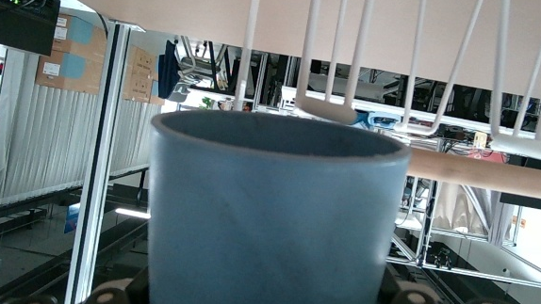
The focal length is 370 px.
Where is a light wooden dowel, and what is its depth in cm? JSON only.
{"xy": [432, 165], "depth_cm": 16.8}
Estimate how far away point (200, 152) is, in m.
0.078
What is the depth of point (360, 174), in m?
0.081
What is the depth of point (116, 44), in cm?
81.8
